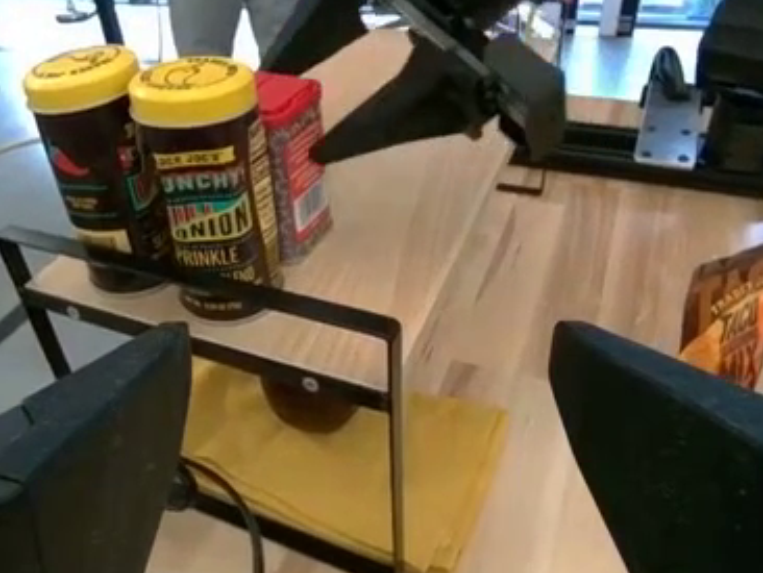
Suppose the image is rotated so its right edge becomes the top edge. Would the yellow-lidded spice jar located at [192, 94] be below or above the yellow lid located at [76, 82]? above
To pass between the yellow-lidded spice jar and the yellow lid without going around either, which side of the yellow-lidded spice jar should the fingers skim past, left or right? left
